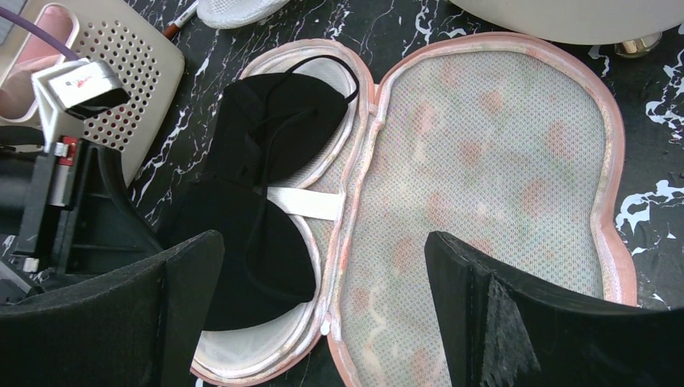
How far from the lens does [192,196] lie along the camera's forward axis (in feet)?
1.051

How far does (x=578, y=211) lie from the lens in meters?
0.231

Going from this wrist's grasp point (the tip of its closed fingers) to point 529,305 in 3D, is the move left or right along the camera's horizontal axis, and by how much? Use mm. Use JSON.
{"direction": "right", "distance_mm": 47}

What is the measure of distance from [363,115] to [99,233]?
0.220 meters

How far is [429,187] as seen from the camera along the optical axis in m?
0.280

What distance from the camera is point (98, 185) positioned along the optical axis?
25.2 cm

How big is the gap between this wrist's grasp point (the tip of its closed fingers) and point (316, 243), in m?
0.142

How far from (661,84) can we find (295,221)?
281 mm

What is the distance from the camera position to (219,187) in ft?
1.027

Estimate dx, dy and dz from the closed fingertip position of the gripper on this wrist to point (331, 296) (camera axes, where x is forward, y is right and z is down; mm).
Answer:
(122, 0, 60)

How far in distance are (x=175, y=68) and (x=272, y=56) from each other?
0.171 metres

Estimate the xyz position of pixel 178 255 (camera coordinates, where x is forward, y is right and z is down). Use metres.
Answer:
(0.106, -0.050, 0.018)

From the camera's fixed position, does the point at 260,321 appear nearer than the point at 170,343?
No

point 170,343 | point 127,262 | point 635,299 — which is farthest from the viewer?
point 127,262

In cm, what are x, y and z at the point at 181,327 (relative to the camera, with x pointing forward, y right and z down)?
(10.7, -5.0, 4.0)

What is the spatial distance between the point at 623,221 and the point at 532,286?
19.0 centimetres

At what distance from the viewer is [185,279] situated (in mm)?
110

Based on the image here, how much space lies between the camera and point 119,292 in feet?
0.258

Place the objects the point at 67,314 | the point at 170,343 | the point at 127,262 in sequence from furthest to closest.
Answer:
the point at 127,262 → the point at 170,343 → the point at 67,314

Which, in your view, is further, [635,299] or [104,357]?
[635,299]

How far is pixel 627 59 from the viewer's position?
247 mm

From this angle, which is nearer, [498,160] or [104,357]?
[104,357]

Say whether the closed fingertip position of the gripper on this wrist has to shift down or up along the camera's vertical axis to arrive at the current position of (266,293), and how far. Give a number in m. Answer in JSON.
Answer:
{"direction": "down", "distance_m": 0.056}

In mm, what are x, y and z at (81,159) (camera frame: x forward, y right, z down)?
(244, -184, -27)

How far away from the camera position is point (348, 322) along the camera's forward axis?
0.274 m

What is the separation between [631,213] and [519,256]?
72 millimetres

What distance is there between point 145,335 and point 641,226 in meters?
0.270
